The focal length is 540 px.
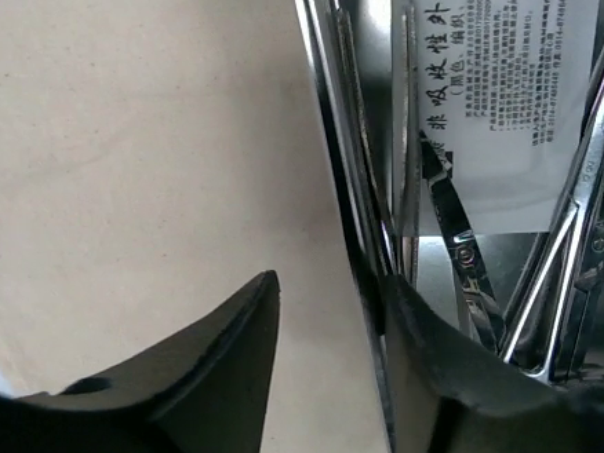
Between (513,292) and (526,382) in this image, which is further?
(513,292)

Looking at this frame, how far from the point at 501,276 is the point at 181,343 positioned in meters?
0.121

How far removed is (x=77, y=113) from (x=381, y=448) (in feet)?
0.545

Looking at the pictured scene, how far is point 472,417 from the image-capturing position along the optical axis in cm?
4.4

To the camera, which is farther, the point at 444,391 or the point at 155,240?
the point at 155,240

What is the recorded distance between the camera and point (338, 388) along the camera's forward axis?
20.5 cm

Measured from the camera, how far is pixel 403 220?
172mm

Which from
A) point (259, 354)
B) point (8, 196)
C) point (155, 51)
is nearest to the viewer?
point (259, 354)

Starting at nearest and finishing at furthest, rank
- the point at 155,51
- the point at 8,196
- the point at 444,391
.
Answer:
the point at 444,391 → the point at 155,51 → the point at 8,196

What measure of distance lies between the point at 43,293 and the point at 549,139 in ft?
0.579

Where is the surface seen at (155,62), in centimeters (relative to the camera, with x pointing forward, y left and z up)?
(15.8, 4.2, 4.7)

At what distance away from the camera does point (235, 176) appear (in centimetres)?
17.2

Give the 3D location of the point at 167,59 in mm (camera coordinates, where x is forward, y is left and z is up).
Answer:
(158, 38, 48)

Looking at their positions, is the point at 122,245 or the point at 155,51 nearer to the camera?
the point at 155,51

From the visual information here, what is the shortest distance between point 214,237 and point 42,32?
7.7 cm

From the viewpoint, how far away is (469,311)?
0.186 metres

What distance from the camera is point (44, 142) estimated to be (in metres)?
0.170

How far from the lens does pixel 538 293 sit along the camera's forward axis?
0.179m

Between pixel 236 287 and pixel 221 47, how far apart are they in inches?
3.13

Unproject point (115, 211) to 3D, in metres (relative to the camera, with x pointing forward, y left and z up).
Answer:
(0.179, 0.059, 0.005)

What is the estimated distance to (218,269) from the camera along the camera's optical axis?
0.613ft

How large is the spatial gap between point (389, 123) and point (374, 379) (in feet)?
0.321

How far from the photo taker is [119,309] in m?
0.196
